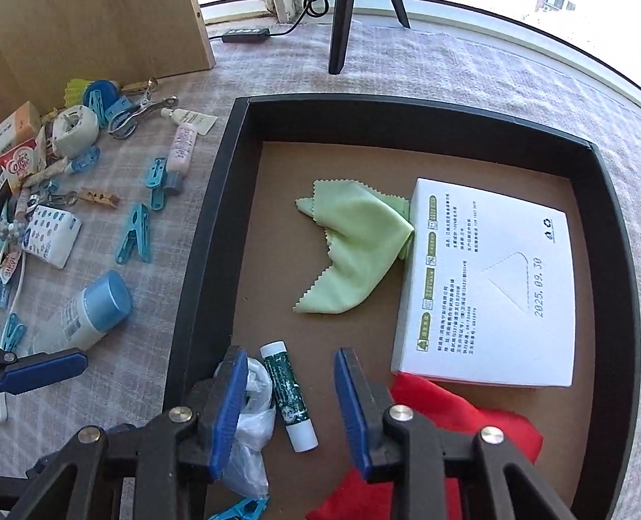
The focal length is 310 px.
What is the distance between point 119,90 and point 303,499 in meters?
0.475

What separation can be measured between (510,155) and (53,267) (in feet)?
1.434

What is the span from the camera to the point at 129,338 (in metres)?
0.203

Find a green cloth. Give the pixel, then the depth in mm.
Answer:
(355, 250), 200 mm

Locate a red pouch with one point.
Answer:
(495, 421)

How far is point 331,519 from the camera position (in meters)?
0.124

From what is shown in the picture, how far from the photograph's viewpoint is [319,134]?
0.772 feet

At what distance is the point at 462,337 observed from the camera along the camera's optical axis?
152mm

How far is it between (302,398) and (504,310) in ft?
0.422

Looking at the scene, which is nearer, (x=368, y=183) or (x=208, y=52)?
(x=368, y=183)

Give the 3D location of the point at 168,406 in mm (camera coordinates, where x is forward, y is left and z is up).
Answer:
(141, 81, -79)

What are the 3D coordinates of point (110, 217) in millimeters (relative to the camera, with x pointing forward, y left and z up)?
(243, 193, 42)

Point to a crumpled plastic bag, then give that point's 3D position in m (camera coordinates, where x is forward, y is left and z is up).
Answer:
(256, 423), at (0.152, 0.034, -0.090)

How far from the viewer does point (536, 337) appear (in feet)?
0.483

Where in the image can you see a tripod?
[340,1]

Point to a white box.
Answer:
(488, 286)

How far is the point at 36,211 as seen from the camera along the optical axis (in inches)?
9.01

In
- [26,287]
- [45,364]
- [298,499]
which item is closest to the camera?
[45,364]

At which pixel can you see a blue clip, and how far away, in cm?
[249, 518], 14.3 cm

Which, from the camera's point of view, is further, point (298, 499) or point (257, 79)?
point (257, 79)

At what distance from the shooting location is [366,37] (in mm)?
300

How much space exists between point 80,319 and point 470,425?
0.262 m

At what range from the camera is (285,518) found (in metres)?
0.153
